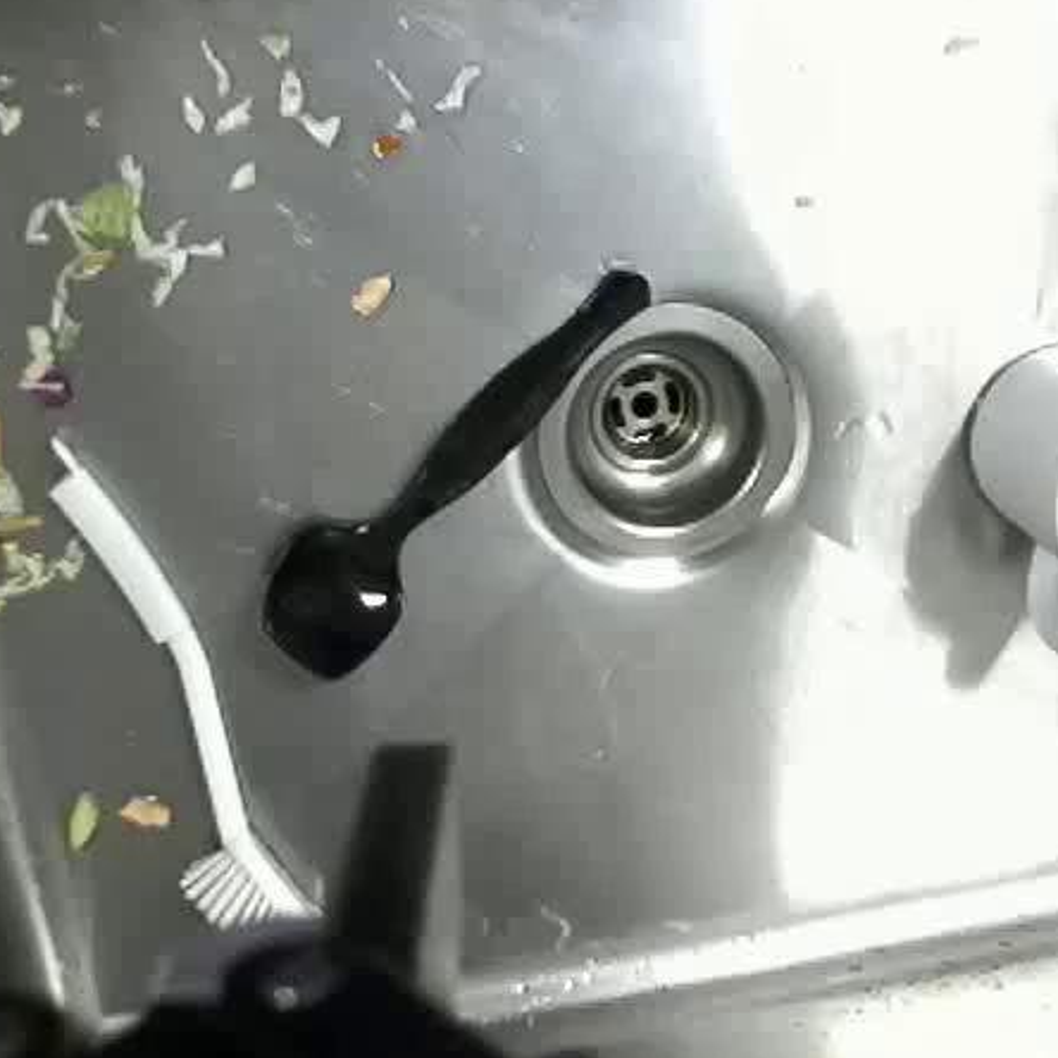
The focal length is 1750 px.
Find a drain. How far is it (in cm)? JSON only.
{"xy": [668, 449], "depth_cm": 76.4}
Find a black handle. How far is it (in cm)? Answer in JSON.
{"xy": [499, 413], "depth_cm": 73.0}
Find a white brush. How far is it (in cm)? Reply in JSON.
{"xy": [234, 882], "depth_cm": 77.7}
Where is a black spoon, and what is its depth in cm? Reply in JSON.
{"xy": [330, 604], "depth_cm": 71.7}
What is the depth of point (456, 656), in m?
0.767
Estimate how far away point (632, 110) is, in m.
0.697
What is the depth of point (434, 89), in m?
0.678
